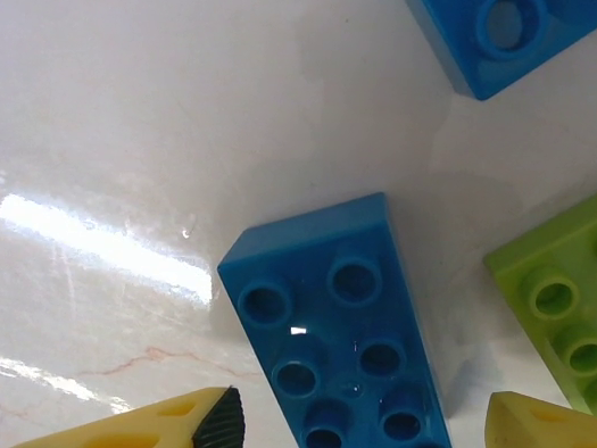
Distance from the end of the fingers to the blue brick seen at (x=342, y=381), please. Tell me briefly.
Something like 1.2cm.
